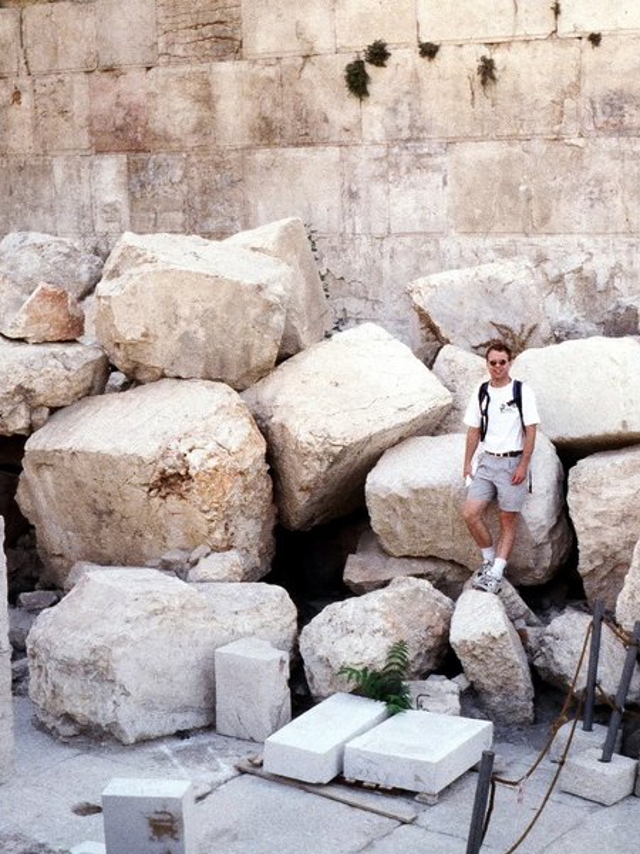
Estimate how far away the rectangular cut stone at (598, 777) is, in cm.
602.3
